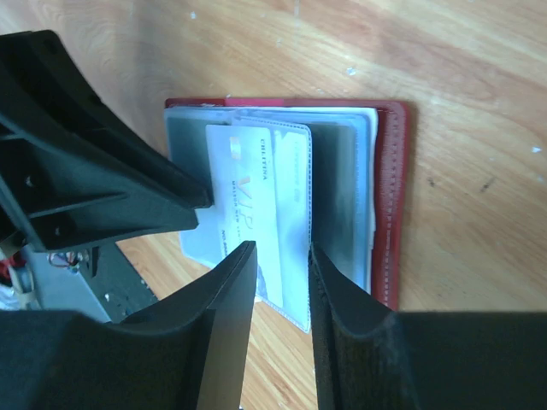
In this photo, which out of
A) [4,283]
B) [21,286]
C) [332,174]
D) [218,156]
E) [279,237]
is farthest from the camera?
[4,283]

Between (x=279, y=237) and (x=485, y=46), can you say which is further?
(x=279, y=237)

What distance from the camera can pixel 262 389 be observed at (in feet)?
0.81

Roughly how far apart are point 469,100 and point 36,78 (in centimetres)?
19.6

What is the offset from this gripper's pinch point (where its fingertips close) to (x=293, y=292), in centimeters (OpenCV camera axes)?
(0.7, 2.3, 2.7)

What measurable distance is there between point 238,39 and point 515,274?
0.506 ft

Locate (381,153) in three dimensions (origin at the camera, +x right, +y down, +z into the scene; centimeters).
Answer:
(4.1, -2.0, 13.7)

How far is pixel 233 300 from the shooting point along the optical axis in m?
0.10

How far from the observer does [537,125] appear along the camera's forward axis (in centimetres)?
10.2

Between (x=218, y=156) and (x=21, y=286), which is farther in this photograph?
(x=21, y=286)

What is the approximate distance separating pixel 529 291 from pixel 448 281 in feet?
0.09

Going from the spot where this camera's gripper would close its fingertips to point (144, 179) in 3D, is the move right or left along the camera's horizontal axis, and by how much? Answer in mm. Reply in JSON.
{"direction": "left", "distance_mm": 66}

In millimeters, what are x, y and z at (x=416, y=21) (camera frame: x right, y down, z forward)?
(47, -61, 118)

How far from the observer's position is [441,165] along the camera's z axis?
12.4 centimetres

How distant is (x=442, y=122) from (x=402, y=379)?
0.11 m

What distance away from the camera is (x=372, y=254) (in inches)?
5.92

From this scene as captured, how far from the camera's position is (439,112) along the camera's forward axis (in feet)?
0.39

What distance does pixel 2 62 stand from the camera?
0.17 metres

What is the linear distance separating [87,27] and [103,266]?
0.776 ft

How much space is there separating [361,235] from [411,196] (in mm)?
26

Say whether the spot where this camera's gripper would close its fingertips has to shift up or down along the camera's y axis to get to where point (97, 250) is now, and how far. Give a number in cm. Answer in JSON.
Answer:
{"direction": "down", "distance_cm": 3.0}

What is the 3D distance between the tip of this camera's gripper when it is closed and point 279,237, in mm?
23

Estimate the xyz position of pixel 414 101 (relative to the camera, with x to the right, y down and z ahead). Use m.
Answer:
(0.049, -0.036, 0.125)

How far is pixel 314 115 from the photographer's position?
0.496ft

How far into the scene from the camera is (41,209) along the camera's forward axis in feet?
0.61

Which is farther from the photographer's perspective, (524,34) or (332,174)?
(332,174)

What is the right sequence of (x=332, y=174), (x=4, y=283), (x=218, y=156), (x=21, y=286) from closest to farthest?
(x=332, y=174), (x=218, y=156), (x=21, y=286), (x=4, y=283)
